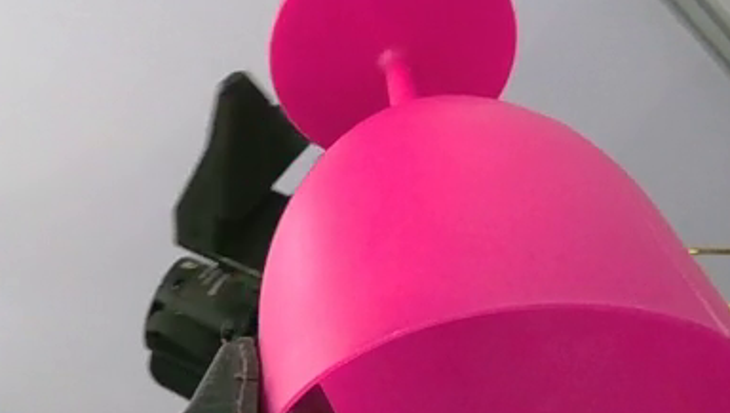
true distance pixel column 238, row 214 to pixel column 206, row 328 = 11.0 centimetres.
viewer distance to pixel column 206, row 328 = 40.7 centimetres.
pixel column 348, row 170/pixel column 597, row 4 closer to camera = Pixel column 348, row 170.
